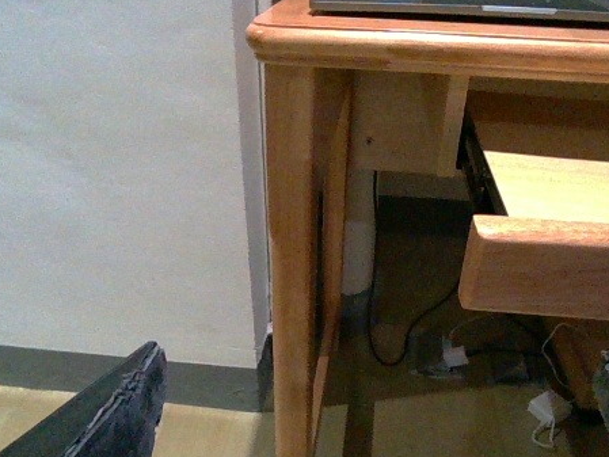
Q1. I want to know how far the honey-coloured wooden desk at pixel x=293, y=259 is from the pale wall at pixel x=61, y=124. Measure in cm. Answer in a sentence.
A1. The real-world distance between the honey-coloured wooden desk at pixel x=293, y=259 and the pale wall at pixel x=61, y=124 is approximately 44.9 centimeters.

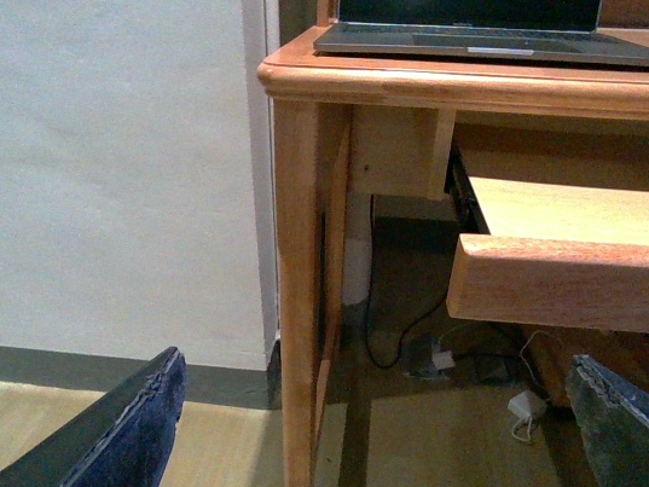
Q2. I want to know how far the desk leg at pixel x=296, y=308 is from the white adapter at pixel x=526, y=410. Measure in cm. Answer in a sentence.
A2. The real-world distance between the desk leg at pixel x=296, y=308 and the white adapter at pixel x=526, y=410 is approximately 70.7 centimeters.

